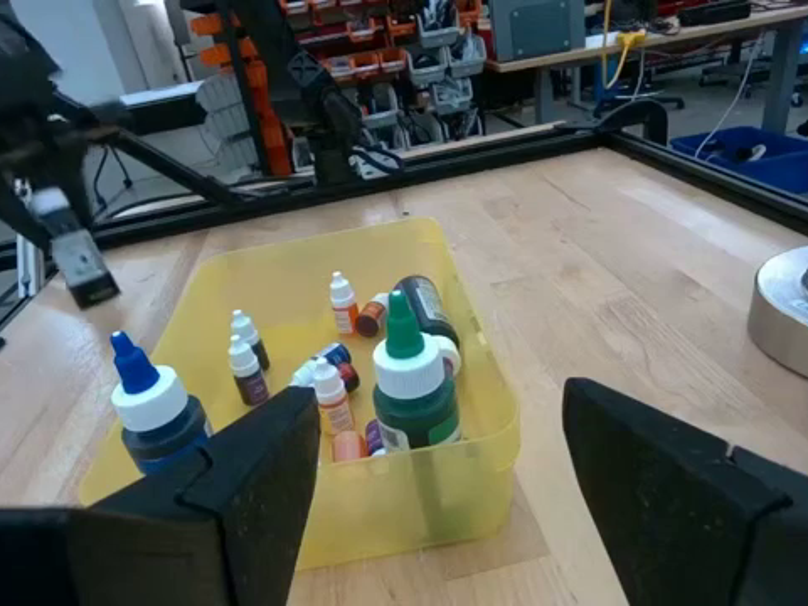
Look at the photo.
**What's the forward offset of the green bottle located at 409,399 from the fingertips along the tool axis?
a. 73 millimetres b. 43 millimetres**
a

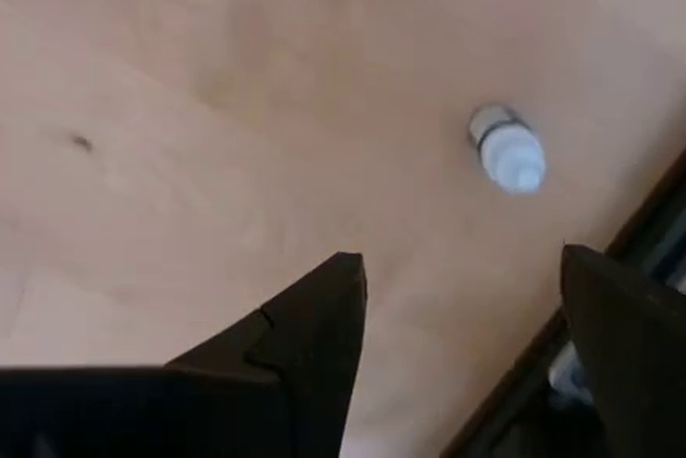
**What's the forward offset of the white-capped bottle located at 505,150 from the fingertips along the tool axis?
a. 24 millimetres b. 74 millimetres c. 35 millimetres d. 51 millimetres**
d

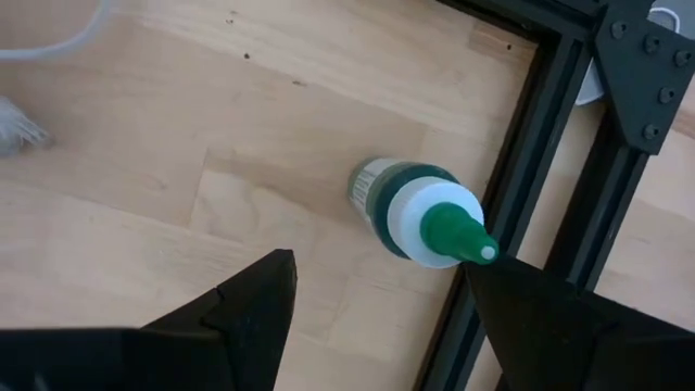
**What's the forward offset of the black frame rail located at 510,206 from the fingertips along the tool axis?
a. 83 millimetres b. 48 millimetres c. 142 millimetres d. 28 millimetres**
a

